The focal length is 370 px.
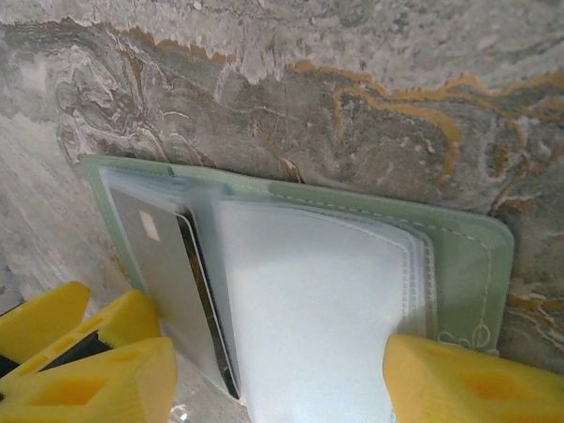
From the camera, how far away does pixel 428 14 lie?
6.4 cm

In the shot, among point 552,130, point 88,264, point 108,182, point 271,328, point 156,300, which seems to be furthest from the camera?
point 88,264

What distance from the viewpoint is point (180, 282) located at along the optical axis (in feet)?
0.456

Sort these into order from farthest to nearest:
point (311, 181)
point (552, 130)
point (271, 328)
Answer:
point (271, 328)
point (311, 181)
point (552, 130)

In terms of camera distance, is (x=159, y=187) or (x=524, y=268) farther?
(x=159, y=187)

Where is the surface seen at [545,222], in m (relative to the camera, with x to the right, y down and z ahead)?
(0.047, 0.002, 0.065)

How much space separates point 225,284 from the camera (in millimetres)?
126

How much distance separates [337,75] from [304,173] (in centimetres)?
2.6

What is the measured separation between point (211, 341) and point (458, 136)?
116mm

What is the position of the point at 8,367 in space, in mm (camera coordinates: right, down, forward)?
(-161, 92, 211)

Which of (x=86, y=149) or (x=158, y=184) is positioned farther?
(x=86, y=149)

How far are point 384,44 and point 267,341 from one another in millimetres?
98

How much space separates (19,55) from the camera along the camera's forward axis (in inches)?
7.19

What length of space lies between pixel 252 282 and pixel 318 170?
0.045 metres

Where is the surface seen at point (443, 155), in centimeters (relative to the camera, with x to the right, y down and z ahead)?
(3.2, -1.1, 7.2)

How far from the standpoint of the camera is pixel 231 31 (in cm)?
9.3

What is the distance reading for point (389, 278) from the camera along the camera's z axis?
87 mm

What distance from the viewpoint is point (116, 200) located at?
0.482 feet

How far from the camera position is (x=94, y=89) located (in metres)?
0.148

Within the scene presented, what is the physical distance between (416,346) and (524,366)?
0.020m

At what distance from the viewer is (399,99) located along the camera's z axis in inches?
2.88

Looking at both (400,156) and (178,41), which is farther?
(178,41)

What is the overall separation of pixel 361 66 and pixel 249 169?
0.046 meters
